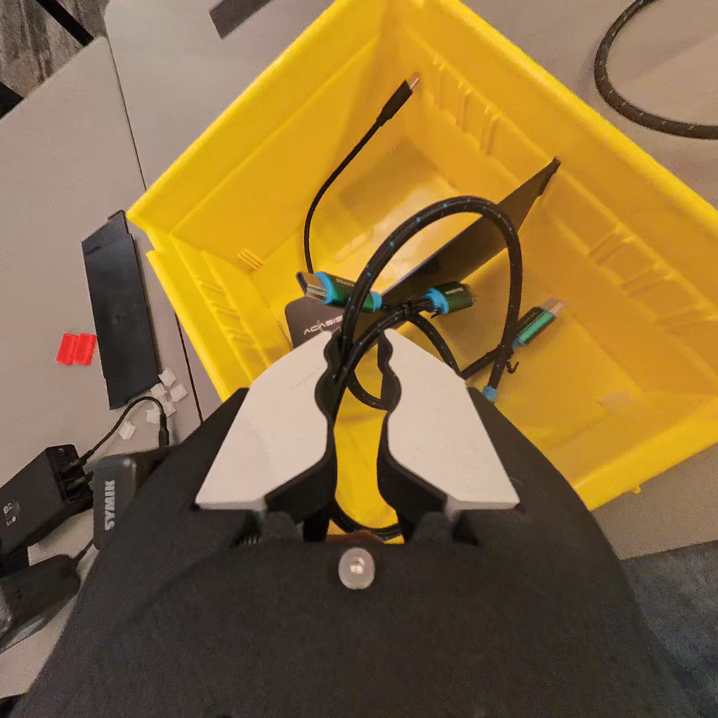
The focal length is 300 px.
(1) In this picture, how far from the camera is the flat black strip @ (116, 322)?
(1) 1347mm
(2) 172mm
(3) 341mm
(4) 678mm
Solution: 3
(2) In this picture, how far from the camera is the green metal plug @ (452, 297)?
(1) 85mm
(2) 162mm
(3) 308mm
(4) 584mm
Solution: 2
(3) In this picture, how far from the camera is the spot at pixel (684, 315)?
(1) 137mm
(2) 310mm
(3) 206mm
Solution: 1
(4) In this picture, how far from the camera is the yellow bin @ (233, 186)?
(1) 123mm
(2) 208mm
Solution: 2
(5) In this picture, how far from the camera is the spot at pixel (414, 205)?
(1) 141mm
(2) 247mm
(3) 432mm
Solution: 2
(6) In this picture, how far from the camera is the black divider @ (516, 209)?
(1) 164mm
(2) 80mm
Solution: 1
